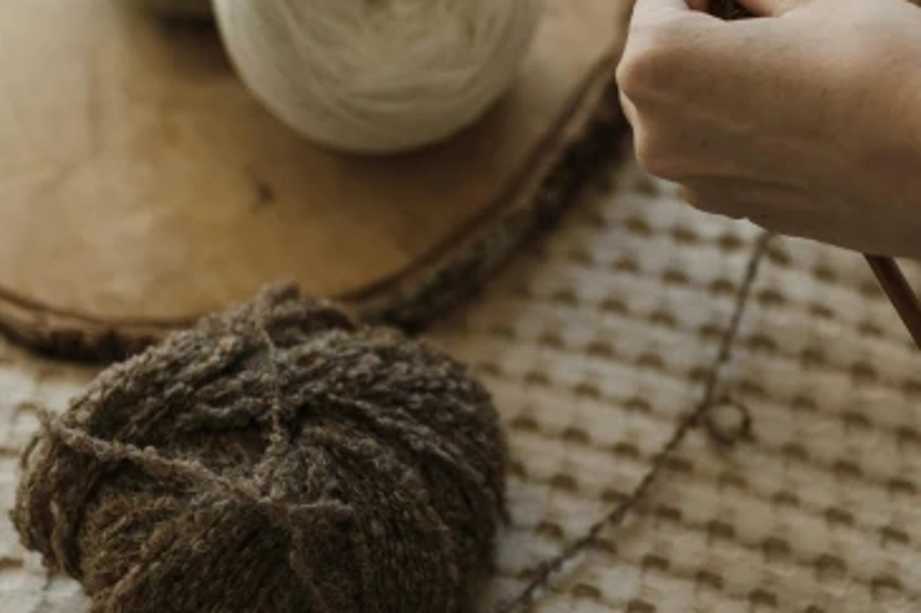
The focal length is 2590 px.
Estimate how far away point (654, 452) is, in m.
0.77
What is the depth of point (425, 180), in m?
0.81
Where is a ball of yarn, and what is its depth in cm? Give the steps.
Pixel: (273, 500)
Opposite edges: (16, 515), (500, 485)
Apparent span = sqrt((500 - 16)**2 + (515 - 485)**2) = 485 px
Actual span ~ 12.9 cm
Depth = focal length * actual span / apparent span = 2590 * 12.9 / 485 = 68.9 cm
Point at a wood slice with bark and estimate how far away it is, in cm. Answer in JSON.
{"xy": [170, 137], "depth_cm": 81.6}
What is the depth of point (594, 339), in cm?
79.7
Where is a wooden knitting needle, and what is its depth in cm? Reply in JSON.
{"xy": [884, 266], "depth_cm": 69.6}
